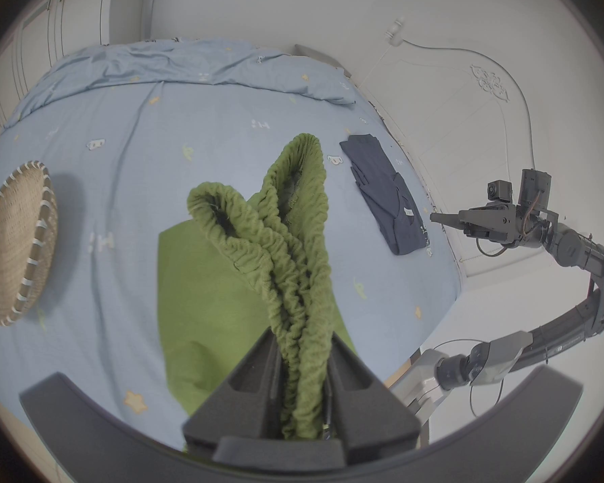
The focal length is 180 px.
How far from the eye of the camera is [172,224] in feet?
0.786

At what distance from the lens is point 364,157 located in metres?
0.527

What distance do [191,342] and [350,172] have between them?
52.9cm

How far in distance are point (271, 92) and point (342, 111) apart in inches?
12.49

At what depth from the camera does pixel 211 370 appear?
18.3 centimetres

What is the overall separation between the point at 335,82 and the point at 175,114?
670 millimetres

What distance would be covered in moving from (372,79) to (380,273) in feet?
3.955

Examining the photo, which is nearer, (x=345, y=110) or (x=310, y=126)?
(x=310, y=126)

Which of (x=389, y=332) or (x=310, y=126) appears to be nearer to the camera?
(x=389, y=332)

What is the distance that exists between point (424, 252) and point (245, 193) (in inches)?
22.20

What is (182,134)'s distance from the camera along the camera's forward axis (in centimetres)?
29.5

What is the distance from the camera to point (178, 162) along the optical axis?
27.4 centimetres

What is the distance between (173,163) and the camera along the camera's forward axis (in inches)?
10.63

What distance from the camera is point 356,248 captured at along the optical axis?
386 mm

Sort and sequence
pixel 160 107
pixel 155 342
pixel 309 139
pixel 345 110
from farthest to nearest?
1. pixel 345 110
2. pixel 160 107
3. pixel 155 342
4. pixel 309 139

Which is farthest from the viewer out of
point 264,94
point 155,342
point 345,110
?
point 345,110

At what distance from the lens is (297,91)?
1.727ft

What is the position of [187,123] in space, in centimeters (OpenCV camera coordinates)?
(-26.5, -27.0, 30.7)

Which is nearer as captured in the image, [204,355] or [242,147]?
[204,355]

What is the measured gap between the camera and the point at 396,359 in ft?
1.101

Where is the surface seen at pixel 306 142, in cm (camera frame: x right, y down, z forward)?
(0.3, -5.4, 8.8)

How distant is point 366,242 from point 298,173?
1.155 ft

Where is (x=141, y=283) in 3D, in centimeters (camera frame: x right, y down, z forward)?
(-23.2, 6.2, 19.4)
